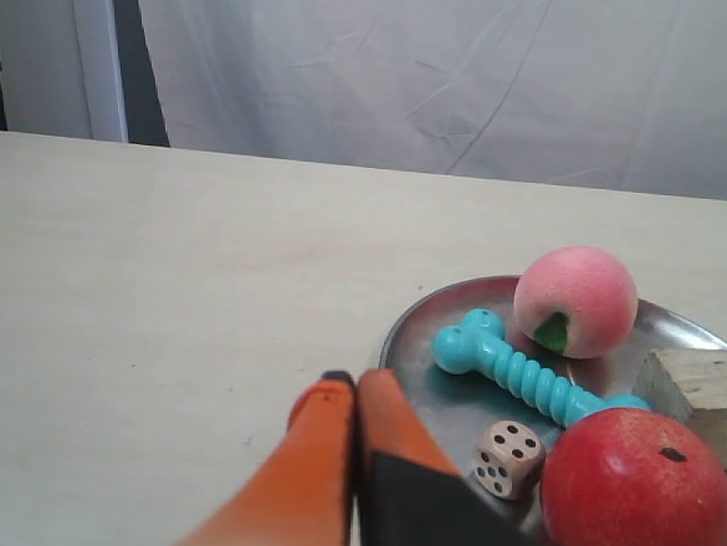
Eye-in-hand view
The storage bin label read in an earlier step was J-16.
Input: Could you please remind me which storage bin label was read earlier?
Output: Bin label J-16
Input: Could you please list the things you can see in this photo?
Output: A round metal tray on a pale table holds a pink peach, a teal bone-shaped toy, a die, a red fruit and a wooden block, with orange and black gripper fingers and a small red object beside it.
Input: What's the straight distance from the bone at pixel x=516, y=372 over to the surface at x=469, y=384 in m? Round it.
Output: About 0.03 m
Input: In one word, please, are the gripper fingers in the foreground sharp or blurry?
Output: Blurry
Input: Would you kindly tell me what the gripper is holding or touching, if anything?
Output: Possibly a small red object at its fingertips
